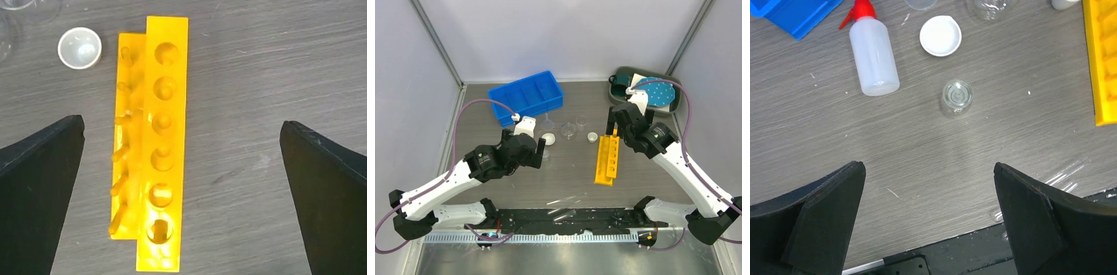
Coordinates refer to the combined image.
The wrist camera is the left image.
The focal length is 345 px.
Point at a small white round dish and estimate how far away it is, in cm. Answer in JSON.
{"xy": [78, 47], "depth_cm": 39.3}
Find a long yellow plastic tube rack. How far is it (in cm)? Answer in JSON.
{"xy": [155, 141], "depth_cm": 30.6}
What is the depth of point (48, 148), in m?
0.114
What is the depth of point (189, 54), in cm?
40.8
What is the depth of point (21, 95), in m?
0.393
